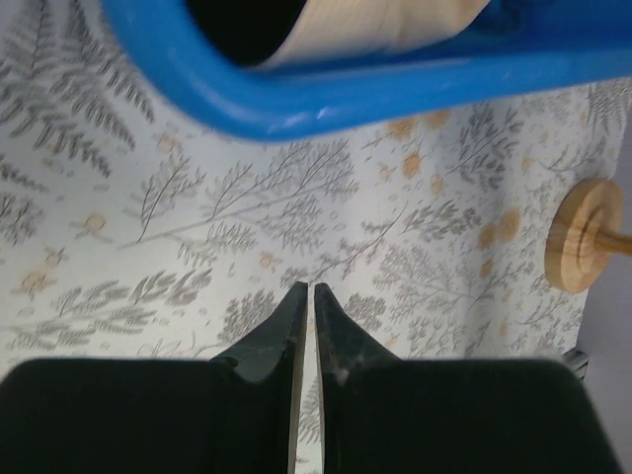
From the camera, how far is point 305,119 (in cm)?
11.8

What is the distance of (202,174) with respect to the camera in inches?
9.05

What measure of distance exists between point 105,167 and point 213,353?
0.138 m

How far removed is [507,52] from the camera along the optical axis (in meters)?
0.166

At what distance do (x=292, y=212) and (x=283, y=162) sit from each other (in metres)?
0.036

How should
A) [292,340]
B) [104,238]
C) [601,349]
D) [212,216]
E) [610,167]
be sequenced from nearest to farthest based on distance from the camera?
1. [292,340]
2. [104,238]
3. [212,216]
4. [610,167]
5. [601,349]

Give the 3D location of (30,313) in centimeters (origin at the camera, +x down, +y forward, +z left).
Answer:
(3.7, 20.0, 15.2)

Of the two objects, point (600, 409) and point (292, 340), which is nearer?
point (292, 340)

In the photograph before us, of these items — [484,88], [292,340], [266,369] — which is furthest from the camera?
[484,88]

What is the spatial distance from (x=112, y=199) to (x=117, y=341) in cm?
8.5

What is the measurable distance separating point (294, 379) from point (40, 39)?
195mm

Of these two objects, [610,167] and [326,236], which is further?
[610,167]

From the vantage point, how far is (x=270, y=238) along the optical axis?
265 millimetres

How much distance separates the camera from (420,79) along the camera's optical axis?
0.136 metres

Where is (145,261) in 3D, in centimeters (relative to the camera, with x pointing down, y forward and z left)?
(1.1, 22.5, 10.2)

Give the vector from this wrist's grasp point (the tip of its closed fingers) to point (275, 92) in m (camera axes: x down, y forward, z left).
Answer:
(-0.062, -0.038, 0.009)

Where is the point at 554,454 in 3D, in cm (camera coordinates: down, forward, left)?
(1.7, 3.0, -1.8)

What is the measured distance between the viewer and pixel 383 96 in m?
0.129

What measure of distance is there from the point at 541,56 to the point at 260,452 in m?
0.197

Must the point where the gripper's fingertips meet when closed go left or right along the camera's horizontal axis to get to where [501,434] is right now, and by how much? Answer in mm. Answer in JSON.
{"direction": "right", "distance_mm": 18}

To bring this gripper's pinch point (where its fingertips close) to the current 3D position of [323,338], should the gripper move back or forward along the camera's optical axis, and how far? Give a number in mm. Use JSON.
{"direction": "back", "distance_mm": 56}

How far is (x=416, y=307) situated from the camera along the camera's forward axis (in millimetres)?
371

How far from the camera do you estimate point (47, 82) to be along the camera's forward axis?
0.180m

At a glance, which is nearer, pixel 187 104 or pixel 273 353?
pixel 273 353

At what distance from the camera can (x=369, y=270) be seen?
0.324 metres

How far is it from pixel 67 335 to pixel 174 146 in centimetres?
12.1

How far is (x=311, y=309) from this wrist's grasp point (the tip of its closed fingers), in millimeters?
156
